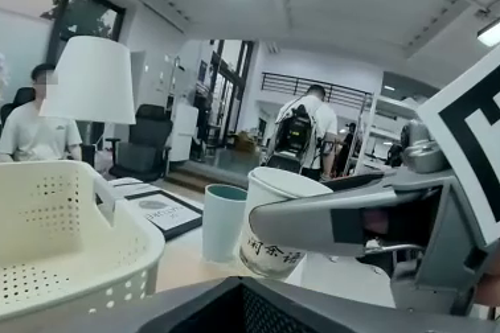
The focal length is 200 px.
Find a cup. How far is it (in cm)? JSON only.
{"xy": [225, 201], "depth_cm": 29.4}
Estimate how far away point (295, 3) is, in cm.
208.1
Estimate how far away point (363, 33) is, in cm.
229.5
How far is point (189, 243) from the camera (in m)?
0.37
